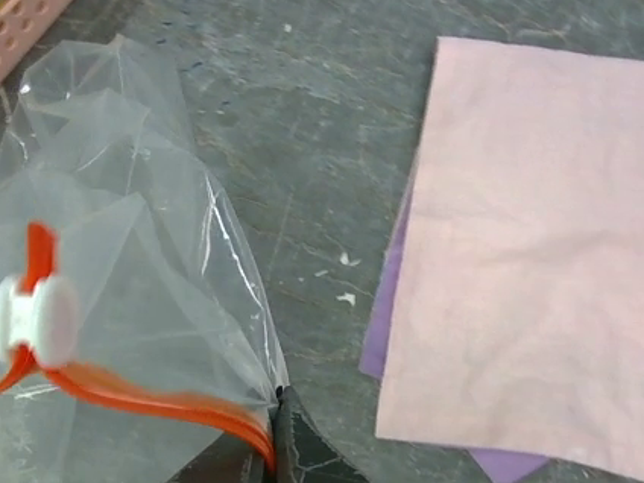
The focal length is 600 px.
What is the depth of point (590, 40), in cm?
40.4
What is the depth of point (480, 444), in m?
0.35
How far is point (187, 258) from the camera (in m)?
0.36
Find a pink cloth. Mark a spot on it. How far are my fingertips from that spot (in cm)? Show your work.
Where the fingertips would meet: at (271, 394), depth ≈ 14.9 cm
Pink cloth: at (580, 295), depth ≈ 36.5 cm
Forward = object depth − fingertip depth = 36.5 − 14.9 = 21.6 cm
Right of the fingertips ≈ 18.9 cm
Down from the fingertips ≈ -3.6 cm
Total distance = √(forward² + right² + down²) = √(21.6² + 18.9² + (-3.6)²) = 28.9 cm
